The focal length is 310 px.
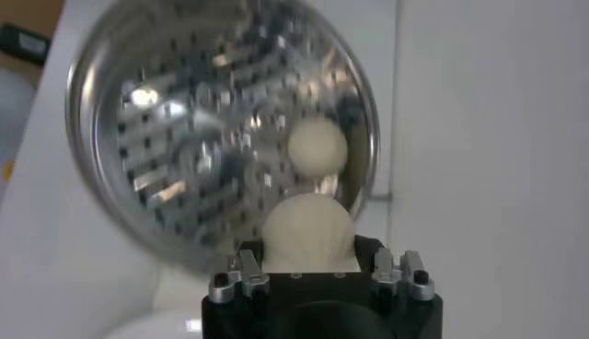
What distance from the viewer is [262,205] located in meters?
0.355

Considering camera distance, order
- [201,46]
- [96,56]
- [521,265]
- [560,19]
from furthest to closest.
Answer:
[560,19]
[521,265]
[201,46]
[96,56]

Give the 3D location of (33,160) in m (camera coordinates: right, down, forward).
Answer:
(-0.345, -0.016, 0.395)

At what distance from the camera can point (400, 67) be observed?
0.622m

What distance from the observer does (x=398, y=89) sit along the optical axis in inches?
24.11

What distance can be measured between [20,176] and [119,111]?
20.3cm

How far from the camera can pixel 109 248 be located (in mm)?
411

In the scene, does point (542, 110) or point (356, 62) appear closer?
point (356, 62)

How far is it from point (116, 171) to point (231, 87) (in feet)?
0.501

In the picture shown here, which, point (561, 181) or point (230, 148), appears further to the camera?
point (561, 181)

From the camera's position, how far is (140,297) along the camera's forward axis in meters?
0.416

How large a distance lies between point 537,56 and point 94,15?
2.597ft

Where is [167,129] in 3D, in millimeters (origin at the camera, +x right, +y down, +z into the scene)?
(-139, -47, 325)

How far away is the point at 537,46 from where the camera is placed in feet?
1.972

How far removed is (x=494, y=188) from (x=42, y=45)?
3.658 feet

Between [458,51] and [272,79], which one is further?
[458,51]

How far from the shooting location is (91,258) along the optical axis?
0.401 m

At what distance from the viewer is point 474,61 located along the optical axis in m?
0.552

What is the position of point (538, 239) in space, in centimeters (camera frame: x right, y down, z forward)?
(43.0, 11.9, 54.0)

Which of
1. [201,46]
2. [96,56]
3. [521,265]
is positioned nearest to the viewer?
[96,56]

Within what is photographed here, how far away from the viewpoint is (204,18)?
0.337m

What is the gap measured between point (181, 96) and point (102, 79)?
0.076 meters

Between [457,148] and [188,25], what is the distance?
47.6cm
